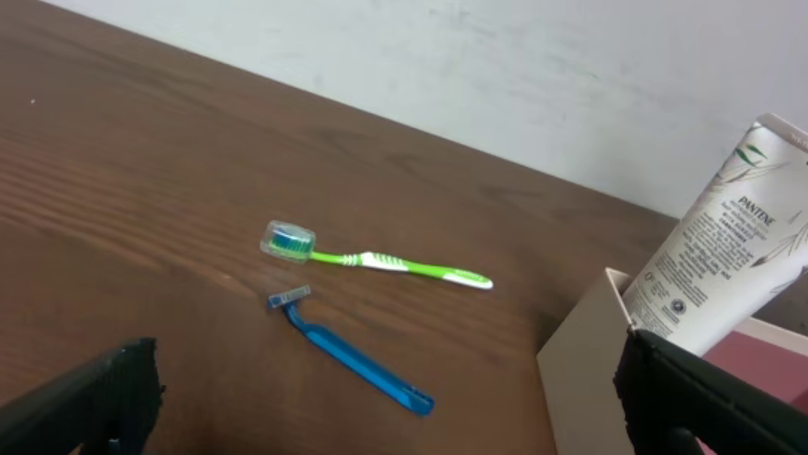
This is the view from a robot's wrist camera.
In normalised coordinates running from -1 at the left edge to +1 at the right edge, is the white tube's horizontal coordinate negative or positive?
A: positive B: negative
A
Sliding the white tube straight sideways out of the frame, which way is the longer trip, left or right?
A: right B: left
B
